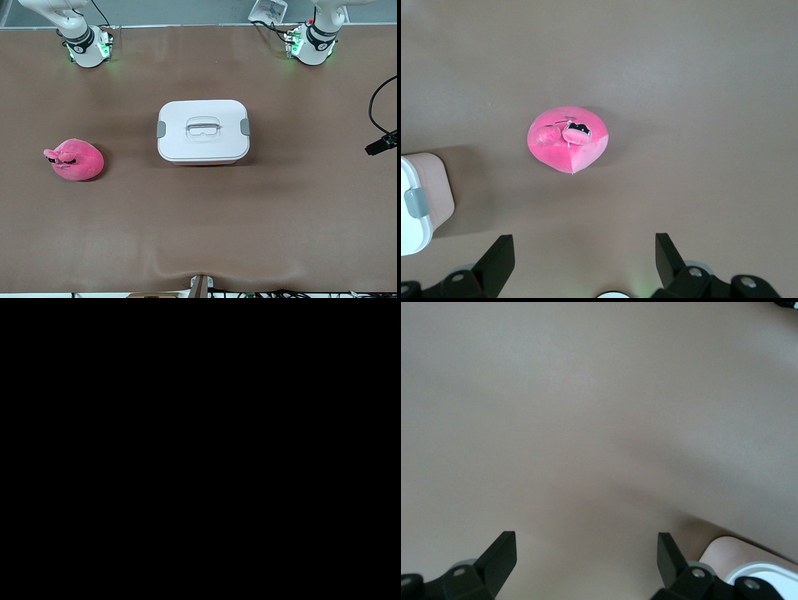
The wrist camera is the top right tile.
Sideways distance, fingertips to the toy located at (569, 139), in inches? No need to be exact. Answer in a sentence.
The sideways correction needed to align the end effector with the toy located at (569, 139) is 2 inches to the left.
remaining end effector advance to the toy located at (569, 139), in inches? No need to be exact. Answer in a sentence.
Only counting the approach direction, the toy located at (569, 139) is forward of the fingertip plane by 12 inches.
